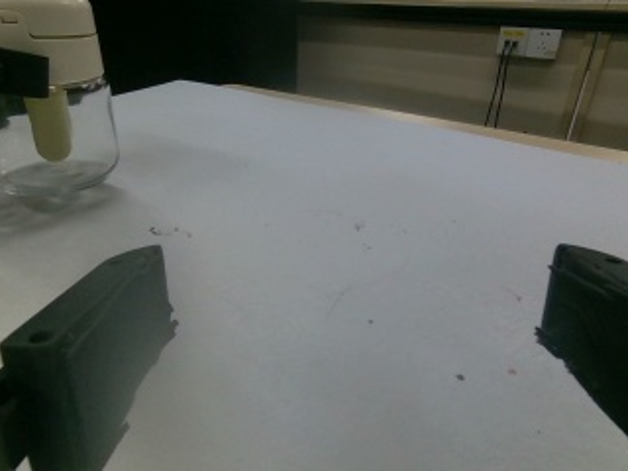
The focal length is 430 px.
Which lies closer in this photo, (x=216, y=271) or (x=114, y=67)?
(x=216, y=271)

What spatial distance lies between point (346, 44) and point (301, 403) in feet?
5.289

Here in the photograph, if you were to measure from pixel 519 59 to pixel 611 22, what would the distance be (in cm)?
24.2

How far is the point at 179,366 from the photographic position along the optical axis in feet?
0.589

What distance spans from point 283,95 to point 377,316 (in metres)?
0.526

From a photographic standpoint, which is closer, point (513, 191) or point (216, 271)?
point (216, 271)

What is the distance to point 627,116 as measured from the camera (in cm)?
124.1

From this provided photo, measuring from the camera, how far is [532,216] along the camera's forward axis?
0.924 feet

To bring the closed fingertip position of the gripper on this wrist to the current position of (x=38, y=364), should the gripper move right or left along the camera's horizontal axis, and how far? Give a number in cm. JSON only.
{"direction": "left", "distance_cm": 4.8}

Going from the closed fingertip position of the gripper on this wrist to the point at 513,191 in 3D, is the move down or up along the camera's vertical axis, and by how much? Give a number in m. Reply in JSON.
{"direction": "up", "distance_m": 0.039}

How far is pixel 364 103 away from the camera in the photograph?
1.643 metres

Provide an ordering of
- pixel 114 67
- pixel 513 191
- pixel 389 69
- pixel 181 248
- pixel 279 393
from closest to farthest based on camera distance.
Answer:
pixel 279 393 < pixel 181 248 < pixel 513 191 < pixel 114 67 < pixel 389 69

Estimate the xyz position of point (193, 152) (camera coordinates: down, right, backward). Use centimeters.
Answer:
(-7.7, -11.1, -39.5)

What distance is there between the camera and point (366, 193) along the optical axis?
31.5 centimetres

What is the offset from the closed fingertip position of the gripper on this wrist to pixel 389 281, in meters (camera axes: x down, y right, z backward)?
(0.018, 0.030, -0.113)

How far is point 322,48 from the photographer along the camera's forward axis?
1627 mm

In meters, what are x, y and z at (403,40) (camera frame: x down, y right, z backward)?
(-0.676, 0.309, -1.467)

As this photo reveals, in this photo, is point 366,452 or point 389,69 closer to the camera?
point 366,452

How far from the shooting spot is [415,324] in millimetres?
197

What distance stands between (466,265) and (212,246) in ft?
0.484

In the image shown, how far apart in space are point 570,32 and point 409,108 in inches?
21.08

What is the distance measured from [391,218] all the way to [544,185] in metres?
0.134

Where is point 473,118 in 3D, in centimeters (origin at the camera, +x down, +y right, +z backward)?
(-40.2, 55.0, -145.8)

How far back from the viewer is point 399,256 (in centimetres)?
24.5

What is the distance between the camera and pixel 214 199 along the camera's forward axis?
31.1cm

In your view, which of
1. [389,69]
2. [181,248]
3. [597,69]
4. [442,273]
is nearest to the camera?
[442,273]

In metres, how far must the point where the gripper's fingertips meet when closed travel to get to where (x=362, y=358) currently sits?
0.083
